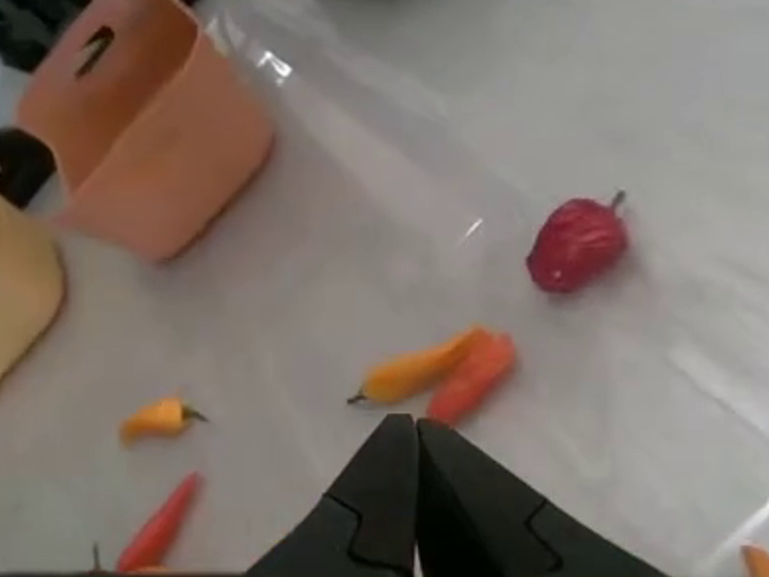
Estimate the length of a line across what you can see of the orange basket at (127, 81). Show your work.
Actual size ≈ 11.6 cm
Edges: (63, 207), (212, 44)
Apparent size = √((212 - 63)² + (207 - 44)²) = 221 px
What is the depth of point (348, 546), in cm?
6.3
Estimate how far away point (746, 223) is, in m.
0.212
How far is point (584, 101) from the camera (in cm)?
27.1
